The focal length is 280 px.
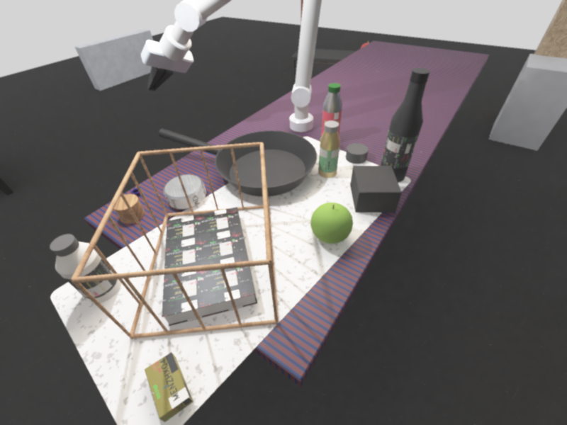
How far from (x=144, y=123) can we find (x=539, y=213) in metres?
2.73

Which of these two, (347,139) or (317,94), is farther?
(317,94)

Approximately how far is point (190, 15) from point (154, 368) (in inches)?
25.96

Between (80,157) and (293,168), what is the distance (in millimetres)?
1985

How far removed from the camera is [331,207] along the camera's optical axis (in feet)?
1.61

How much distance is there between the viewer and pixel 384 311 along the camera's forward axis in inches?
43.46

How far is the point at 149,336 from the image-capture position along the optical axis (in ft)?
1.34

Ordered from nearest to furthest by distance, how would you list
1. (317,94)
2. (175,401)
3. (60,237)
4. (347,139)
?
1. (175,401)
2. (60,237)
3. (347,139)
4. (317,94)

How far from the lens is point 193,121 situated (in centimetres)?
233.7

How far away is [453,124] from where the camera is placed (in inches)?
84.25

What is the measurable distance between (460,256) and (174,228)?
1.26 meters

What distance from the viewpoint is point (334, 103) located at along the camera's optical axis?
700mm

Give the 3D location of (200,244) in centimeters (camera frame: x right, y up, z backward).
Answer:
(-14.5, -5.6, -49.6)

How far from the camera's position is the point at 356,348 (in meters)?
1.01

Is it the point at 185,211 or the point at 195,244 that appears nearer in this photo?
the point at 195,244

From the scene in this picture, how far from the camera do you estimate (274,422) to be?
34.00 inches

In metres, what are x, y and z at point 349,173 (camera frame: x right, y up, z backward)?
(0.157, 0.094, -0.677)
